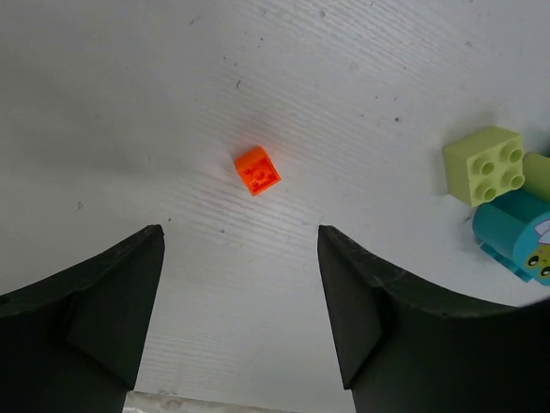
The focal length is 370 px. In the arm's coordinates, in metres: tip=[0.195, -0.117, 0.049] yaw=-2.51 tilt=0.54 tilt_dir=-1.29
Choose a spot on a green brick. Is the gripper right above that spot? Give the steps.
Green brick: at (486, 164)
Where the gripper would land: (224, 195)
Error right in the image ≈ 0.135 m
Error up in the image ≈ 0.013 m
Image right, in the arm's axes = (cos(yaw), sin(yaw)) = (cos(-2.51), sin(-2.51)) = (-0.807, -0.590)
Image up, in the arm's axes = (-sin(yaw), cos(yaw)) = (0.590, -0.807)
Move = error right * image right + error up * image up = 0.135 * (-0.807, -0.590) + 0.013 * (0.590, -0.807) = (-0.101, -0.090) m
Goal = tip + move = (0.195, -0.117) + (-0.101, -0.090) = (0.094, -0.207) m
Length of the move = sqrt((-0.101)^2 + (-0.090)^2) = 0.135 m
Lined up (within 0.02 m)? 0.135 >= 0.02, so no
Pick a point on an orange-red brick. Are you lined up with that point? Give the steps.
Orange-red brick: at (258, 170)
Where the gripper would land: (224, 195)
Error right in the image ≈ 0.015 m
Error up in the image ≈ 0.016 m
Image right, in the arm's axes = (cos(yaw), sin(yaw)) = (cos(-2.51), sin(-2.51)) = (-0.807, -0.590)
Image up, in the arm's axes = (-sin(yaw), cos(yaw)) = (0.590, -0.807)
Move = error right * image right + error up * image up = 0.015 * (-0.807, -0.590) + 0.016 * (0.590, -0.807) = (-0.003, -0.022) m
Goal = tip + move = (0.195, -0.117) + (-0.003, -0.022) = (0.192, -0.139) m
Length of the move = sqrt((-0.003)^2 + (-0.022)^2) = 0.022 m
Lined up (within 0.02 m)? 0.022 >= 0.02, so no
